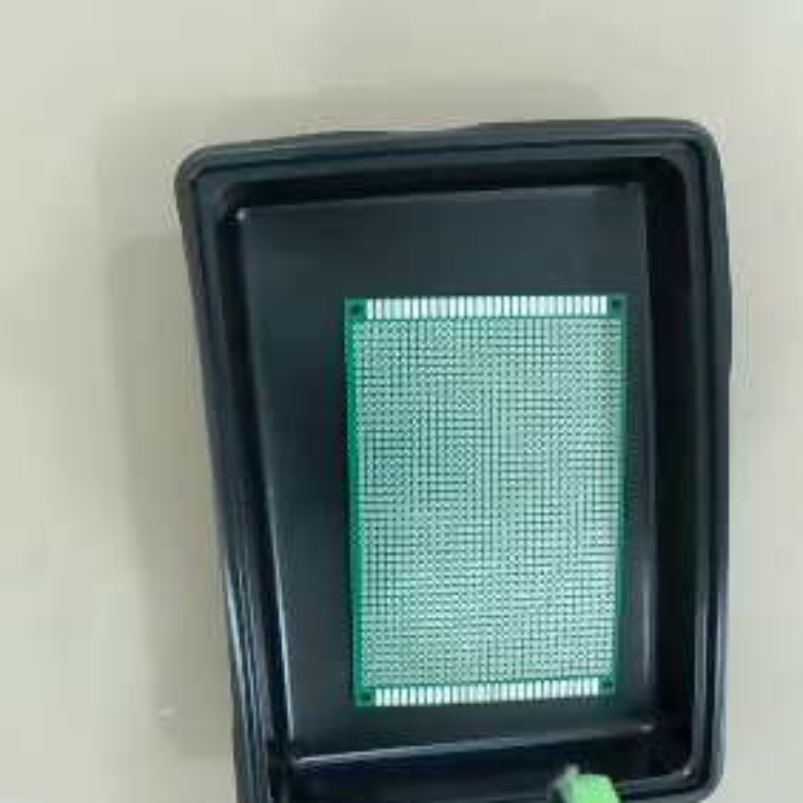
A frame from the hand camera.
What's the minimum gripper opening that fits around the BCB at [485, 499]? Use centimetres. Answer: 7.9 centimetres
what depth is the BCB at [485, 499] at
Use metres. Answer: 0.285 metres
